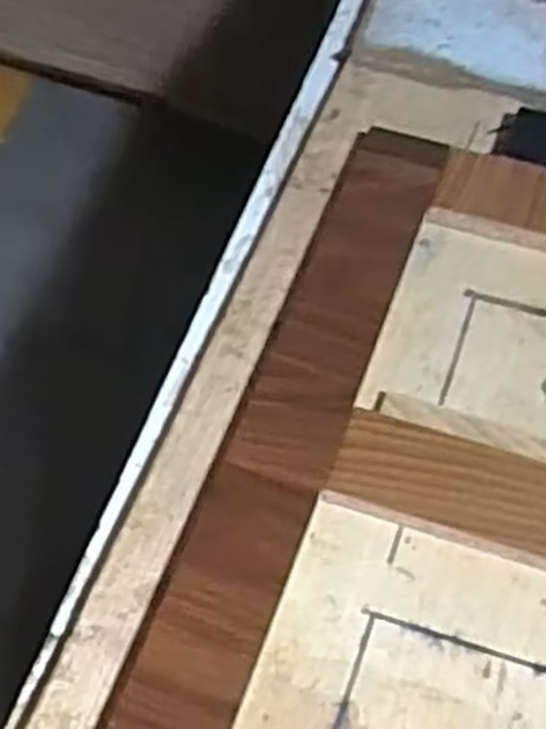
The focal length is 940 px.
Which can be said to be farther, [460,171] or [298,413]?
[460,171]

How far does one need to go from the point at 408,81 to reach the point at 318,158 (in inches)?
4.51

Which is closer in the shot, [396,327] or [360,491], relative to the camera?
[360,491]

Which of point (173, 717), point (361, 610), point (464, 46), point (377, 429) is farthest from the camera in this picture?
point (464, 46)

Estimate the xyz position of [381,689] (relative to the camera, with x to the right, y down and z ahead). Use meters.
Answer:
(0.058, 0.172, 0.479)

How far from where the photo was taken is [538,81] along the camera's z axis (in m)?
0.77

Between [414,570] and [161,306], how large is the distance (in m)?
1.25

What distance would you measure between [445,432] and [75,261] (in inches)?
52.08

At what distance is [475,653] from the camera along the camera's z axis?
0.49 meters

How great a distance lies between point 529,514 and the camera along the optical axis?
1.730 feet

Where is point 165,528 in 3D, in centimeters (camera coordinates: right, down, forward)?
(-6.2, 9.4, 52.9)

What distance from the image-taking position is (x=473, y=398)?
589 millimetres

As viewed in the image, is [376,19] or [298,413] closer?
[298,413]

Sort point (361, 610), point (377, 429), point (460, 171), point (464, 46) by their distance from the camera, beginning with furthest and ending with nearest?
point (464, 46)
point (460, 171)
point (377, 429)
point (361, 610)

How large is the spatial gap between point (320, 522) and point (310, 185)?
26.6 centimetres

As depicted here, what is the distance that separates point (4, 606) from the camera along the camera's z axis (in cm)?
139.7

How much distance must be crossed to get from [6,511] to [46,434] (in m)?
0.15

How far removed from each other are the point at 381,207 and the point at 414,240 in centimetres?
3.2

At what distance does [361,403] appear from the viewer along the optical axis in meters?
0.57

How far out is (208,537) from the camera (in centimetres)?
51.4

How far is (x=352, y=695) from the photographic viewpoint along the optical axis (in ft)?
1.56

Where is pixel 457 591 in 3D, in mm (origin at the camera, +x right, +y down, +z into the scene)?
(103, 126, 510)

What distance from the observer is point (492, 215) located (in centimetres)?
66.3
